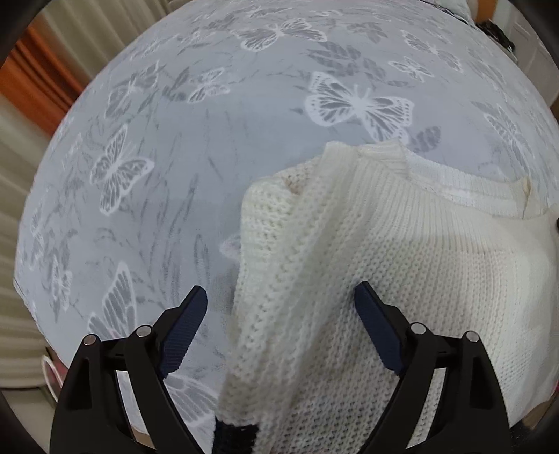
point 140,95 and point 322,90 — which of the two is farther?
point 140,95

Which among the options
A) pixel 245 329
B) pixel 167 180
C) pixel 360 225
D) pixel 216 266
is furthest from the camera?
pixel 167 180

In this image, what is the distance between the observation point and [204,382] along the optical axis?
0.11m

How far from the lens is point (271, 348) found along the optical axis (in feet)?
0.25

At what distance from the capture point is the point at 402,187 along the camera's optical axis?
0.397ft

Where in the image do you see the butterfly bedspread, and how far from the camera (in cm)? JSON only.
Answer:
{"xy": [210, 122], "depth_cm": 17.7}

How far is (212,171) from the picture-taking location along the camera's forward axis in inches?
6.31

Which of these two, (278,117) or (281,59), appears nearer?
(278,117)

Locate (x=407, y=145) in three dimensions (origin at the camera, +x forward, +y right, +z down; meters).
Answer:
(0.150, 0.110, -0.069)

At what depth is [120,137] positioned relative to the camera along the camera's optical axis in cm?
19.4

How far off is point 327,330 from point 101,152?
30.6cm

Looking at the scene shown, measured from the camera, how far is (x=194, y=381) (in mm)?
115

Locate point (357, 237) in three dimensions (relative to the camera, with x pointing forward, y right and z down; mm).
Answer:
(105, 41, 5)

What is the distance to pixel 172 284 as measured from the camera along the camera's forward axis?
0.14m

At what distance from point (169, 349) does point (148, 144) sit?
7.78 inches

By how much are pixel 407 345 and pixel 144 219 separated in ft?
0.63

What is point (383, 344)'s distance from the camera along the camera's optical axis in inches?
2.82

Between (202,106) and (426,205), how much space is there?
0.718 ft
